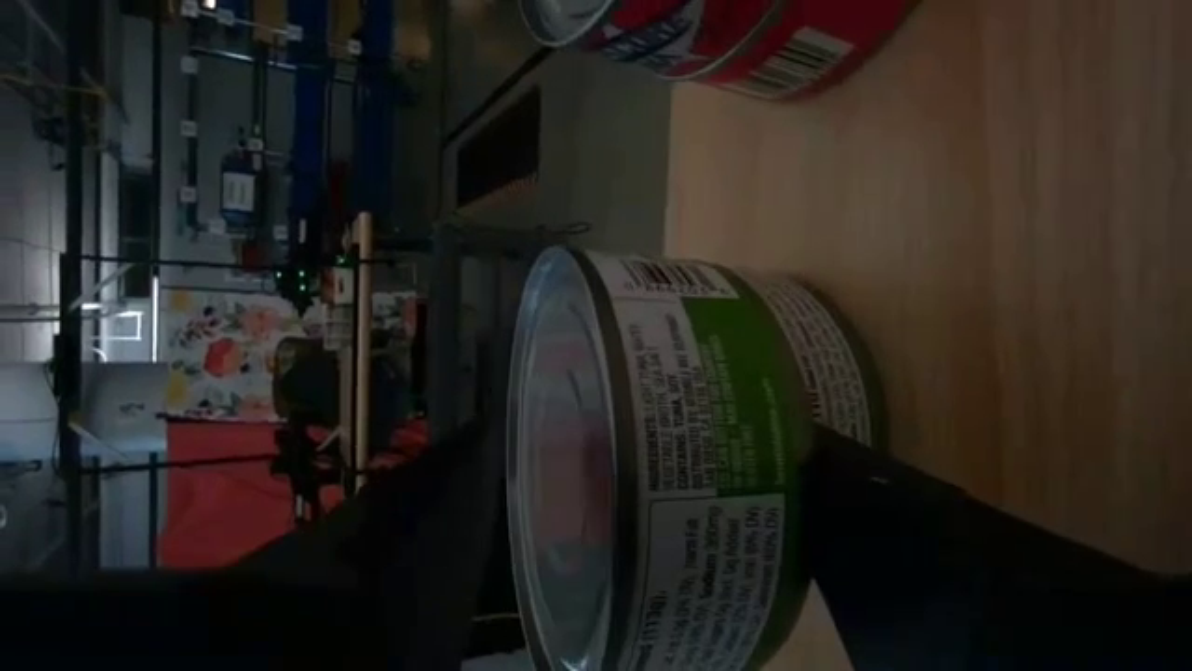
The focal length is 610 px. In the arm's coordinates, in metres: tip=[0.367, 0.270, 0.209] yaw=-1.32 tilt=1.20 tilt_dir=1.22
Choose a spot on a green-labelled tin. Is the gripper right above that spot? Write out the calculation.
Green-labelled tin: pixel (680, 465)
Where the gripper would land: (656, 446)
Offset right in the picture ~ 0.018 m
Offset up in the picture ~ -0.003 m
Picture right, in the arm's axes = (cos(yaw), sin(yaw)) = (cos(-1.32), sin(-1.32)) = (0.248, -0.969)
Picture up, in the arm's axes = (-sin(yaw), cos(yaw)) = (0.969, 0.248)
Move = offset right * picture right + offset up * picture up = 0.018 * (0.248, -0.969) + (-0.003) * (0.969, 0.248) = (0.002, -0.018) m
Goal = tip + move = (0.367, 0.270) + (0.002, -0.018) = (0.369, 0.252) m
Distance to move = sqrt(0.002**2 + (-0.018)**2) = 0.018 m
Lined up (within 0.02 m)? 0.018 < 0.02, so yes
